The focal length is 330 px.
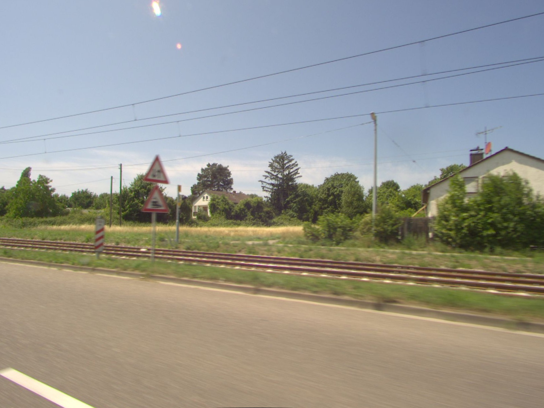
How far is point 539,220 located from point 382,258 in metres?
9.61

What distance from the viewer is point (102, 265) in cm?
875

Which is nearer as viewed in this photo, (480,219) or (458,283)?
(458,283)

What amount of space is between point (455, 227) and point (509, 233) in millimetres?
2551

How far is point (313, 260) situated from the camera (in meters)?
14.3

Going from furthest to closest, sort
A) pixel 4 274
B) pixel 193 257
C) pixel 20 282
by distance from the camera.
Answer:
1. pixel 193 257
2. pixel 4 274
3. pixel 20 282

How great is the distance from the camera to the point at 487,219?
1890 centimetres

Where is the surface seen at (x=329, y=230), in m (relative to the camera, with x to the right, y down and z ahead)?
(3.72, 1.67, 22.00)

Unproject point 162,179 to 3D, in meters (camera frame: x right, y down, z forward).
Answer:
(-2.98, -0.65, 8.86)

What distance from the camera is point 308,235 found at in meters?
22.8

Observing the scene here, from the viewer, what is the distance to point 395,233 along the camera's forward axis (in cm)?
2187

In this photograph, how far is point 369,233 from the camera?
2349 cm

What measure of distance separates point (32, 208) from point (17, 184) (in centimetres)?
515

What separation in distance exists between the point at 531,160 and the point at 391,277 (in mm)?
22168

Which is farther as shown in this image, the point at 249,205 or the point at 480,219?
the point at 249,205

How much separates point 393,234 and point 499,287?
12687 mm

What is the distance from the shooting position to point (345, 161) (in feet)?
122

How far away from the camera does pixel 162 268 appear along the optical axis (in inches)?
311

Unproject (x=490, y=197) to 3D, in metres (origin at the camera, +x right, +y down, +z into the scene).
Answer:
(11.73, -0.31, 18.76)

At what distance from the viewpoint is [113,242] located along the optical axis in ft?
67.5

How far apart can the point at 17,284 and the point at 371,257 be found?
12.4 meters

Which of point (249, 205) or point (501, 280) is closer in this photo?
point (501, 280)

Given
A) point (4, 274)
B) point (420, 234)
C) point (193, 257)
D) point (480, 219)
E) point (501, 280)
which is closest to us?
point (4, 274)
